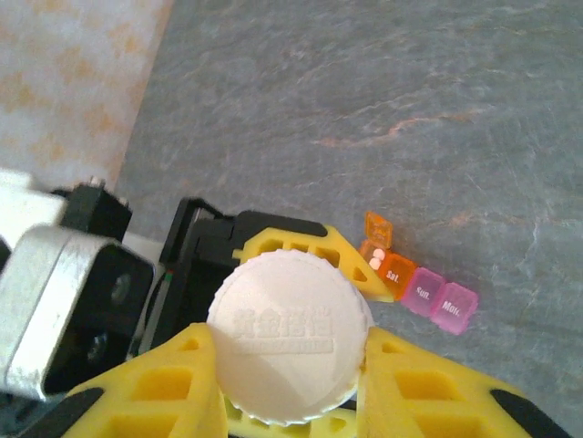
Input: Say which is nearer to the lens: pixel (268, 241) or pixel (285, 384).
Output: pixel (285, 384)
Input: pixel (334, 66) further from lens than pixel (199, 72)
Output: no
Input: what is distance of pixel (189, 135) to the camera
No need to be exact.
Output: approx. 0.54 m
